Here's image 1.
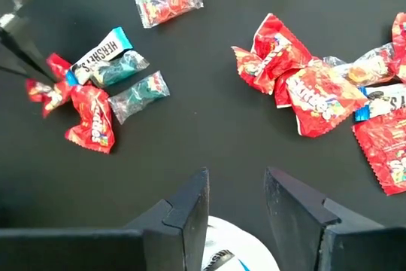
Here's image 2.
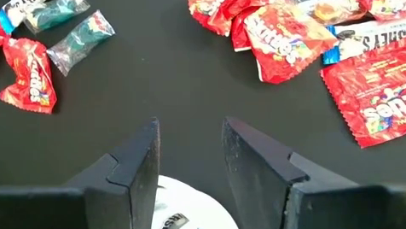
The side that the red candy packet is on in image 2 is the right.
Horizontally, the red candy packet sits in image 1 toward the right.
